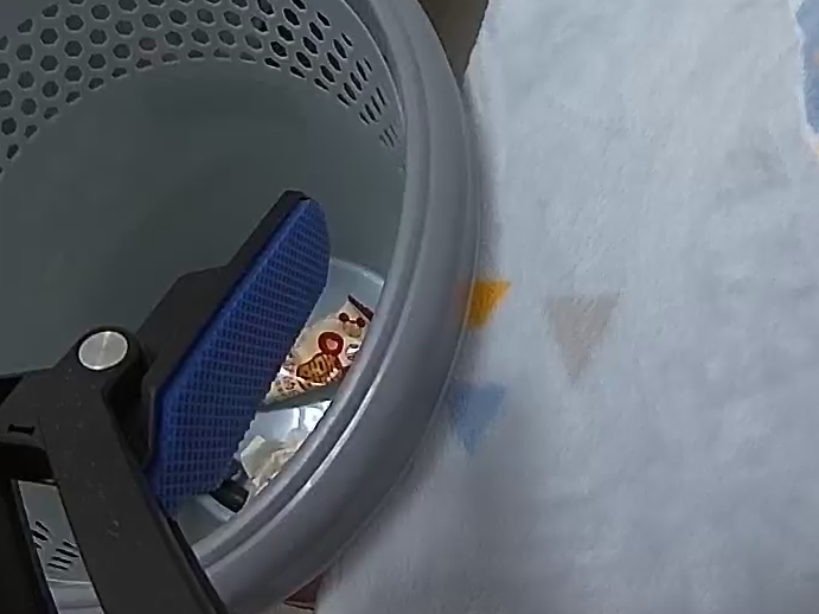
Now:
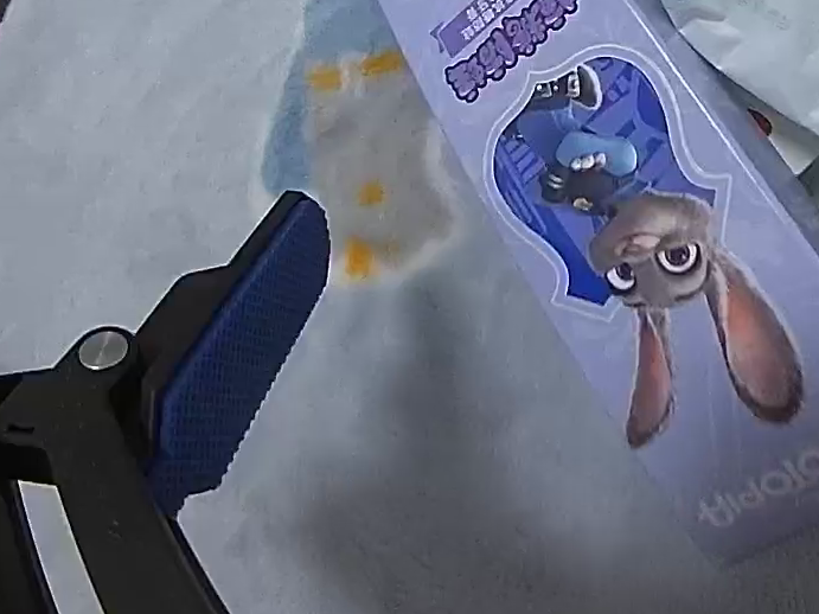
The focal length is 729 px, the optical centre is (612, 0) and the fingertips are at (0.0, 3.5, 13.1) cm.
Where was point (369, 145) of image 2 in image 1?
out of view
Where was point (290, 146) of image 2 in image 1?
out of view
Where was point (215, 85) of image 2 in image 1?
[747, 66]
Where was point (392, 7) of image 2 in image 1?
out of view
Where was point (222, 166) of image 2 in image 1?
[775, 119]
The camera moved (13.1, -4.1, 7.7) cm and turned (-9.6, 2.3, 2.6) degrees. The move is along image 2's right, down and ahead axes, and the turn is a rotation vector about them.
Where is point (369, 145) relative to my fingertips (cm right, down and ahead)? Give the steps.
In image 1: out of view, so can't triangulate
Depth ≈ 15.3 cm
Right of the camera ≈ -5.4 cm
Down from the camera ≈ 3.2 cm
From the fingertips = (right, down, depth) - fingertips = (-5.4, 3.2, 15.3) - (0.0, 3.5, 13.1) = (-5.4, -0.3, 2.2) cm
Would closing now pinch that exact spot? no
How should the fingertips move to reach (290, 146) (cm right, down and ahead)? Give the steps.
In image 1: out of view, so can't triangulate
Depth ≈ 15.0 cm
Right of the camera ≈ -7.2 cm
Down from the camera ≈ 3.3 cm
From the fingertips = (right, down, depth) - fingertips = (-7.2, 3.3, 15.0) - (0.0, 3.5, 13.1) = (-7.2, -0.2, 1.9) cm
Would closing now pinch that exact spot? no
